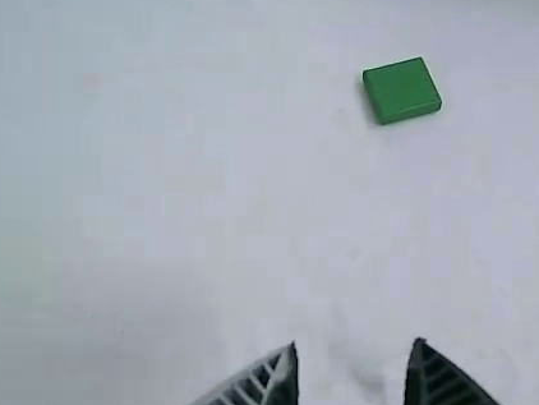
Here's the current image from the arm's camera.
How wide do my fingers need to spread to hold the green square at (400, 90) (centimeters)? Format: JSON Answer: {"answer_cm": 3.6}
